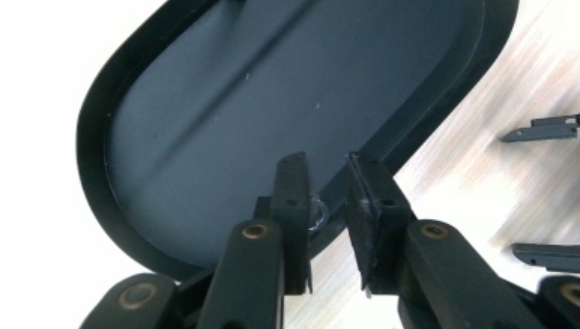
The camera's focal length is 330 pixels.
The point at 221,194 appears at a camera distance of 8.0 inches.
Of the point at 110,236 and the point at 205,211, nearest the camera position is the point at 110,236.
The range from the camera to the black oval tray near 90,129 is 7.1 inches.
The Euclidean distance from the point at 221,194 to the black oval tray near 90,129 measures 3.2 inches.
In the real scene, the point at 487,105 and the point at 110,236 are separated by 10.1 inches, point to point.
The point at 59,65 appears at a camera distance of 7.5 inches.
